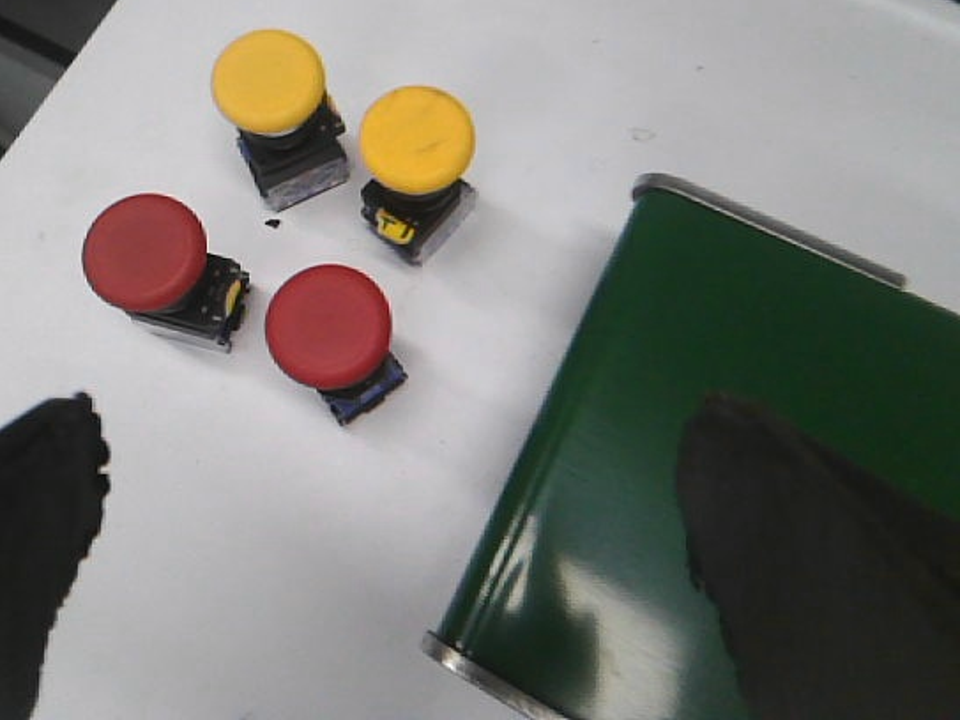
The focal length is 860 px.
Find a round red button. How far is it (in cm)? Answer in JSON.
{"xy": [144, 246], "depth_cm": 26.8}
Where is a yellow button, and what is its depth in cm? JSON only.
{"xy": [416, 131], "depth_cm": 27.8}
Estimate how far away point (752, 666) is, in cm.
8.9
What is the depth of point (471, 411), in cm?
32.0
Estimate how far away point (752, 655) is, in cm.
8.9
